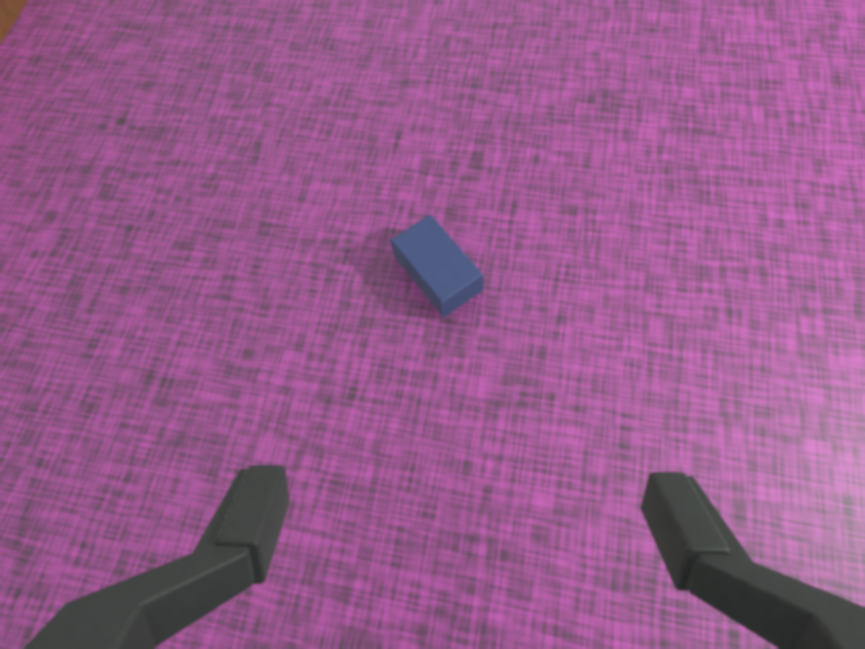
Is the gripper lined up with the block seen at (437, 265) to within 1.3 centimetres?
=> no
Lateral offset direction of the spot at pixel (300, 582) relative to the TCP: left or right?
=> Left for the spot at pixel (300, 582).
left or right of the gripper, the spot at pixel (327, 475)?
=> Going by the photo, left.
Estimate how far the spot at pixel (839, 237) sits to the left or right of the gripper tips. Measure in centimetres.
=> Best guess: 25.4 centimetres to the right.
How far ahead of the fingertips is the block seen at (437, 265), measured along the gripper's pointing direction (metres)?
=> 0.218 metres forward.
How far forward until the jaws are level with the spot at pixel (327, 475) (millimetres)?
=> 144 millimetres more.
